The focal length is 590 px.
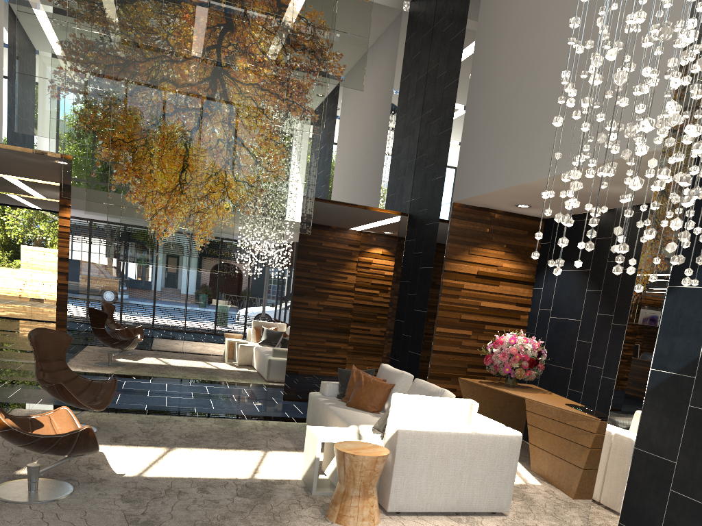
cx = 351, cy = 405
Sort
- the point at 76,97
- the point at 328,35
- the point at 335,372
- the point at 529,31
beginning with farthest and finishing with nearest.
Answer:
the point at 335,372 → the point at 328,35 → the point at 76,97 → the point at 529,31

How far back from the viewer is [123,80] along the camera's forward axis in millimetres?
6202

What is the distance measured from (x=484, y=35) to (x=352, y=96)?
6.27ft

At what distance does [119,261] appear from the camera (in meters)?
7.39

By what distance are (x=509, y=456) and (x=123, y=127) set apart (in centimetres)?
525

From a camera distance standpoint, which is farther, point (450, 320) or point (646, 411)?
point (450, 320)

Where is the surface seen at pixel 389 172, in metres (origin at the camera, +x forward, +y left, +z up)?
(8.14, -0.52, 3.20)

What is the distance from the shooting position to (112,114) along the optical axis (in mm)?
6238

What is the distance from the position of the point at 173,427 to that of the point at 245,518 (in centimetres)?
250

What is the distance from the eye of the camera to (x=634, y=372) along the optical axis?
165 inches

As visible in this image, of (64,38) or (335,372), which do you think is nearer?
(64,38)

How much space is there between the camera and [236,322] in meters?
7.95

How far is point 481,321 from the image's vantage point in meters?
7.49

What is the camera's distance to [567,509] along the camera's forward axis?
16.3 ft

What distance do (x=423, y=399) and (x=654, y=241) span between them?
193 cm

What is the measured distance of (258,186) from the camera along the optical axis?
6.81m

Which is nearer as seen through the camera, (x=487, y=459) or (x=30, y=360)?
(x=487, y=459)

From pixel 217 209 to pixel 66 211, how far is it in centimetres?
440

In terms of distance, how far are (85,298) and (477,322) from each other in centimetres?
491

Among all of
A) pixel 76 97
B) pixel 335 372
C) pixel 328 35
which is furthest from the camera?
pixel 335 372

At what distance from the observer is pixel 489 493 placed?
4.52m

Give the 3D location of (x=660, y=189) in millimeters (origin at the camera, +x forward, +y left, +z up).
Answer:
(2214, -1160, 808)

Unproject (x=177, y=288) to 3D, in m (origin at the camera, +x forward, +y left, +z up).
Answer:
(7.64, 2.25, 1.50)
